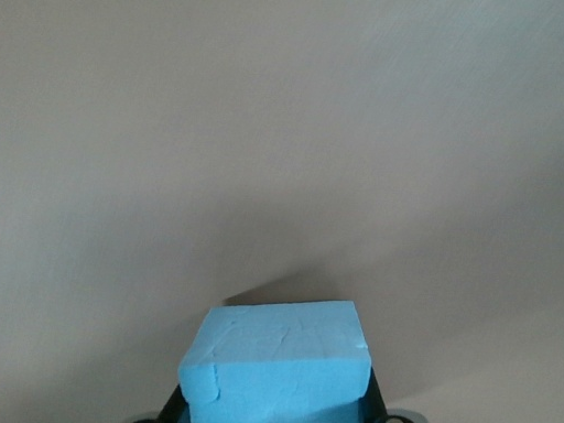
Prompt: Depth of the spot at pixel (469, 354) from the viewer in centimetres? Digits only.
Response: 18.7

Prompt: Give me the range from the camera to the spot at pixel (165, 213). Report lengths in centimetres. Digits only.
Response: 18.5

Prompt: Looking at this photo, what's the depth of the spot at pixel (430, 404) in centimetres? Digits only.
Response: 19.1

